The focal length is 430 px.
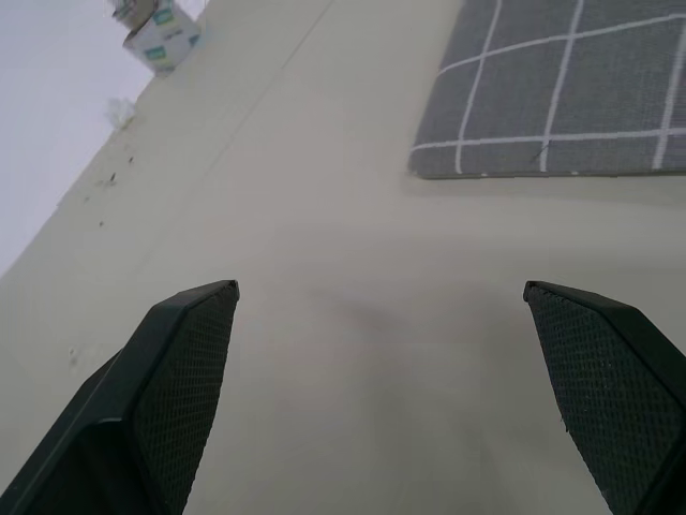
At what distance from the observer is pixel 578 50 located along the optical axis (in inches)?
6.15

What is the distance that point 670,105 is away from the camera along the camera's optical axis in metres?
0.126

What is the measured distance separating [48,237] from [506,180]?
598 millimetres

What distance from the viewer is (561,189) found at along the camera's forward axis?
13.9 centimetres

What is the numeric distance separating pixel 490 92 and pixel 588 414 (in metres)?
0.137

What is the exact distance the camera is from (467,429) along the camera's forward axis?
95mm

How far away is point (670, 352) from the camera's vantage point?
0.213ft

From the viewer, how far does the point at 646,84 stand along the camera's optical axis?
0.439 ft

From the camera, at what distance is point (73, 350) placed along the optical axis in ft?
1.107

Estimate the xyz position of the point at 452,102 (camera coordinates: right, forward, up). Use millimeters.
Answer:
(48, 183, 68)

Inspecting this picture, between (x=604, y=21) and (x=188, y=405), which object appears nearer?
(x=188, y=405)

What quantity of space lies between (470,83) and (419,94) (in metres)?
0.034

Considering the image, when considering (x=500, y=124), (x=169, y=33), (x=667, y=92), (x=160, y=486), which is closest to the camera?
(x=160, y=486)

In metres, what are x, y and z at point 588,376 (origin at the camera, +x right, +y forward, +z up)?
(0.045, 0.077, -0.021)

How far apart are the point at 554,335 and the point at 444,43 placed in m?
0.180

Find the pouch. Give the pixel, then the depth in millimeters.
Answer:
(556, 87), 155 millimeters

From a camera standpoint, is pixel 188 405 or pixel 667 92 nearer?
pixel 188 405

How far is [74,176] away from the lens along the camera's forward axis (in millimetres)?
594
